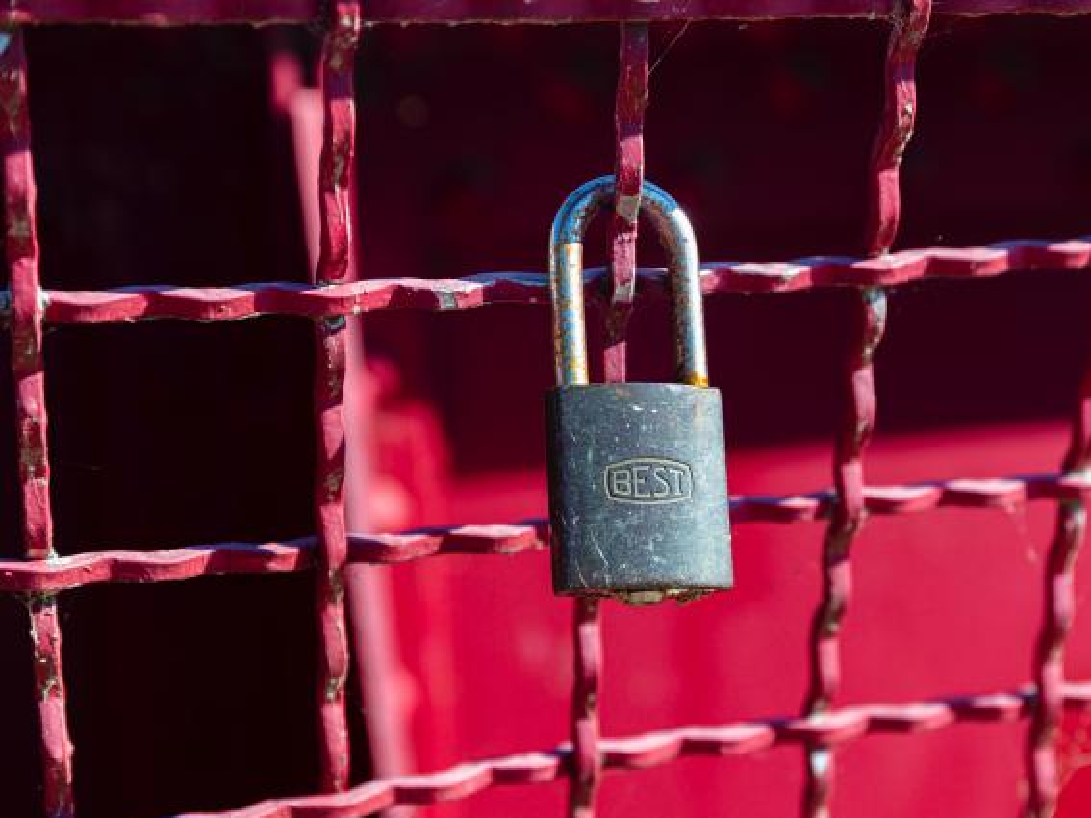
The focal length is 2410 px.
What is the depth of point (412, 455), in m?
0.661
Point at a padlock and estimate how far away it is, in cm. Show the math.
Pixel: (634, 435)
Endpoints: (610, 178), (649, 601)
Span in the image = √((649 - 610)² + (601 - 178)²) = 425 px
Real span ≈ 9.0 cm
Distance = focal length × real span / span in the image = 2410 × 9.0 / 425 = 51.0 cm
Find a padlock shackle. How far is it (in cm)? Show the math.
Pixel: (576, 281)
Endpoints: (582, 185), (685, 383)
Span in the image = √((685 - 582)² + (383 - 185)²) = 223 px
Real span ≈ 4.9 cm
Distance = focal length × real span / span in the image = 2410 × 4.9 / 223 = 53.0 cm
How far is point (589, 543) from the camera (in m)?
0.504
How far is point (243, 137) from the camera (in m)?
0.684
